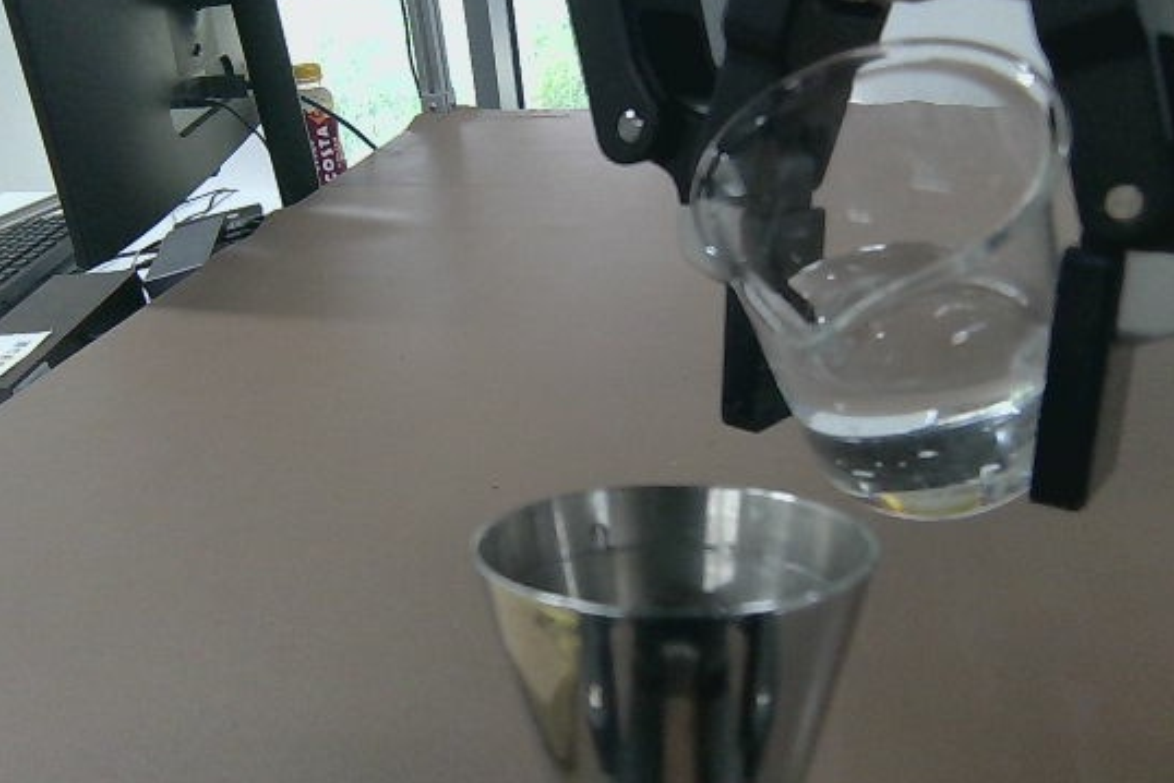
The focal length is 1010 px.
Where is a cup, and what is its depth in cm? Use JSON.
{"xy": [873, 201], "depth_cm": 13.5}
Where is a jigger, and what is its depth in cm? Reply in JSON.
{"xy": [673, 618], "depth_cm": 9.5}
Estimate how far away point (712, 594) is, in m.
0.135
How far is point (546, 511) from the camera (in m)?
0.130
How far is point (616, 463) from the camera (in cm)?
51.5
